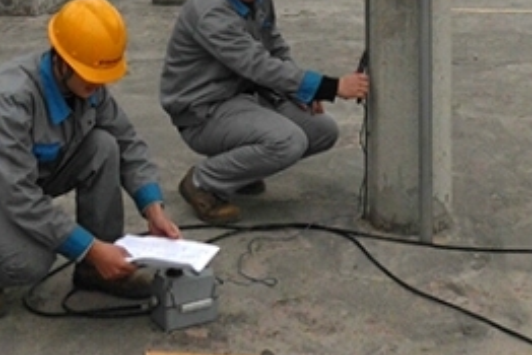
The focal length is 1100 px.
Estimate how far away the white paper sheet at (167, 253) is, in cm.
357.6
